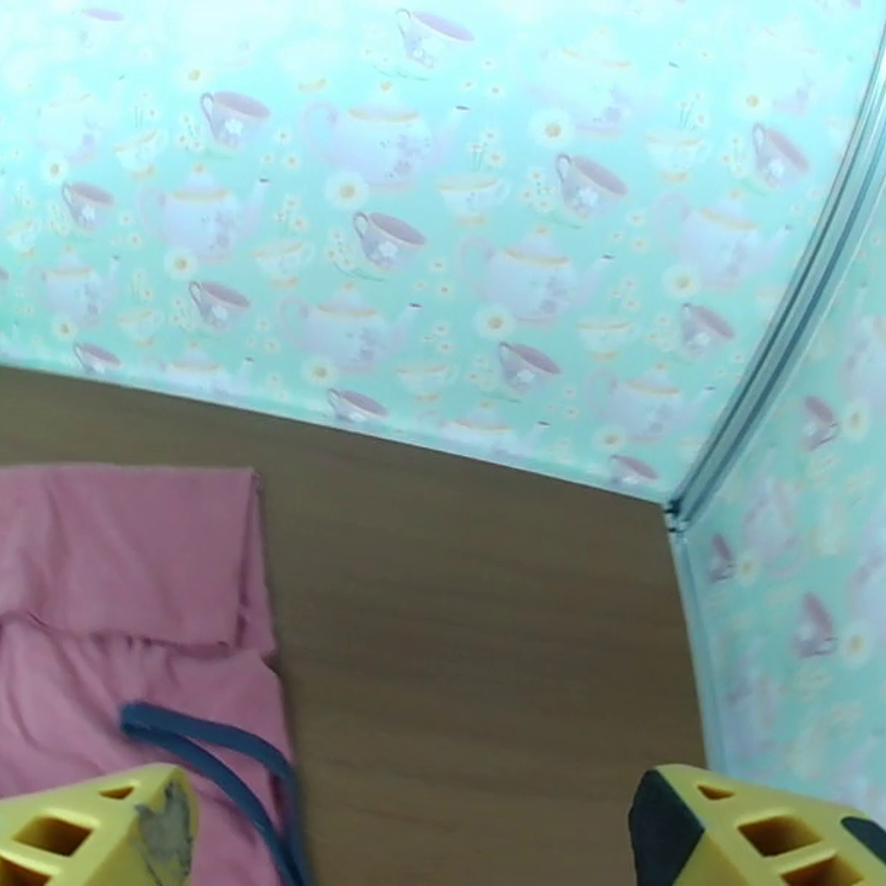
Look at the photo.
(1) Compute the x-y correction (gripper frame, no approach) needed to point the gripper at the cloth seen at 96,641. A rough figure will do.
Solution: left by 10 inches and down by 8 inches
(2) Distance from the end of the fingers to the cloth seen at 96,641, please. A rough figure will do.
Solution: 15 inches
